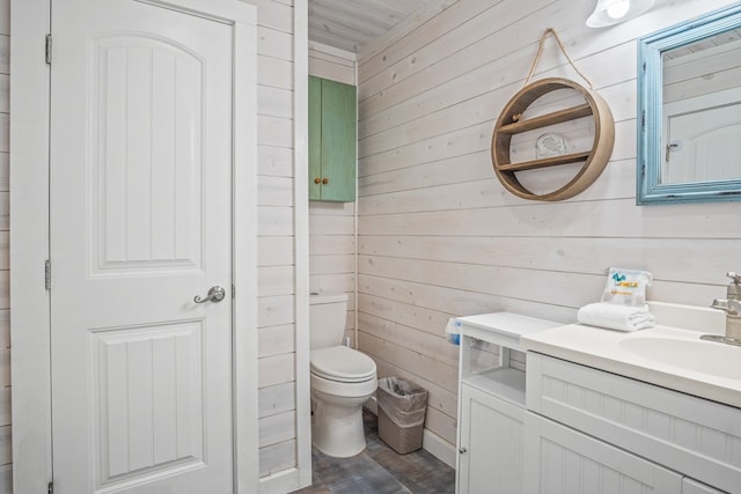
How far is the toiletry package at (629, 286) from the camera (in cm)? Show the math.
Opposite edges: (605, 279), (650, 285)
True size: about 15.1 cm
Size in the image = sqrt((650 - 605)^2 + (285 - 279)^2) = 45 px
Focal length: about 430 px
Depth = focal length * true size / size in the image = 430 * 15.1 / 45 = 144.3 cm
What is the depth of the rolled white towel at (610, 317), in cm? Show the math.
Opposite edges: (576, 314), (654, 320)
True size: about 24.9 cm
Size in the image = sqrt((654 - 576)^2 + (320 - 314)^2) = 78 px
Depth = focal length * true size / size in the image = 430 * 24.9 / 78 = 137.3 cm
